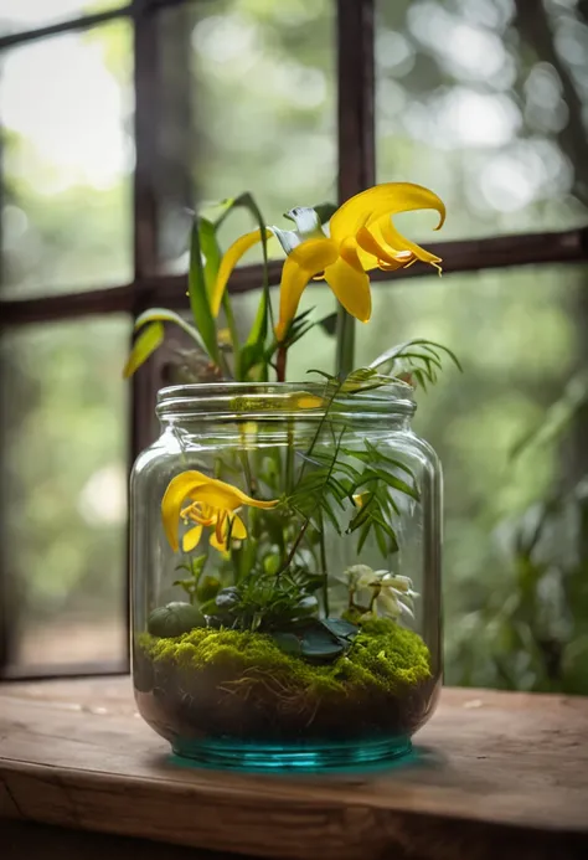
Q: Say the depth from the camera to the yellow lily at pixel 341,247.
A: 75 cm
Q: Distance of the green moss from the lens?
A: 74 cm
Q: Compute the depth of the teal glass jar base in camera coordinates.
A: 75 cm
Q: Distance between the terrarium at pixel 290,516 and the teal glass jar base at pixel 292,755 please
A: 13 cm
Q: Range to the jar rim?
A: 77 cm
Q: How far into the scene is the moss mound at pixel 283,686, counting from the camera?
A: 74 cm
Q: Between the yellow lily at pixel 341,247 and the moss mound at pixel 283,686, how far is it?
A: 20 cm
